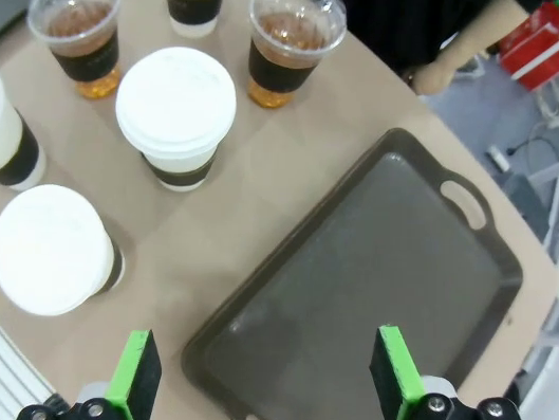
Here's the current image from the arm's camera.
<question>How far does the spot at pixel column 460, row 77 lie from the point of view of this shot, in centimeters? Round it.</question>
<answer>173</answer>
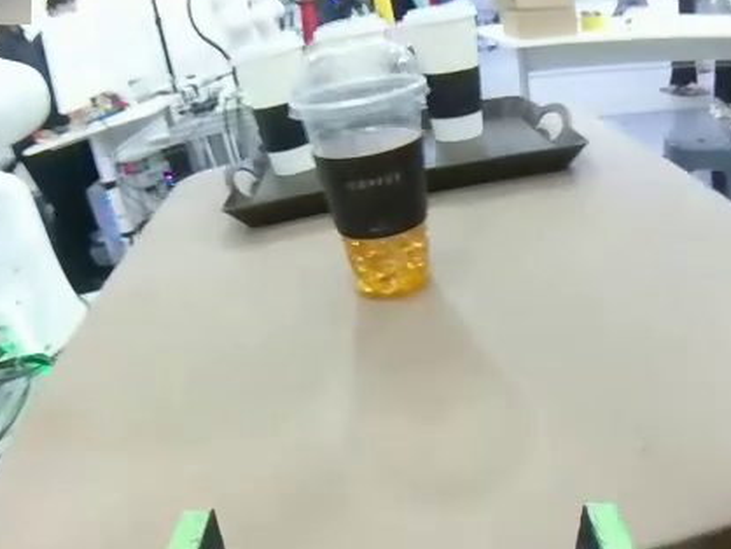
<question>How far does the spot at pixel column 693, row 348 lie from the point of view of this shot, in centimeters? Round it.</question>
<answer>33</answer>
